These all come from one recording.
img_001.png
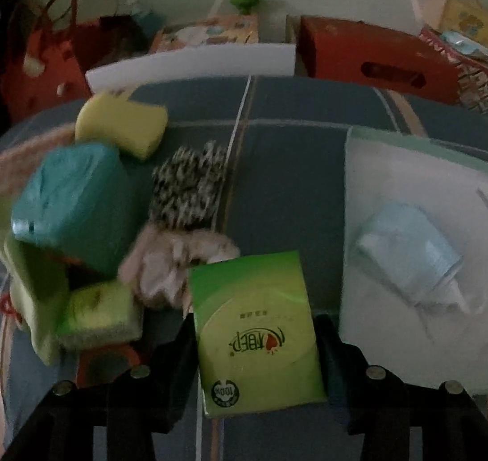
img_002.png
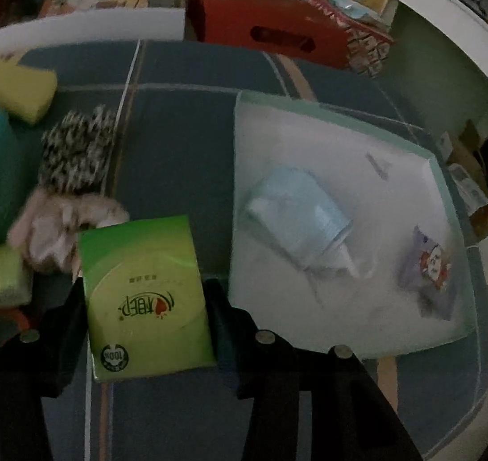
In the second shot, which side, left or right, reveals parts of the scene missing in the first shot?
Right.
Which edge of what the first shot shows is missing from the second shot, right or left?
Left.
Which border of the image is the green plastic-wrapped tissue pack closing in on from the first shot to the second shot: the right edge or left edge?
Left edge.
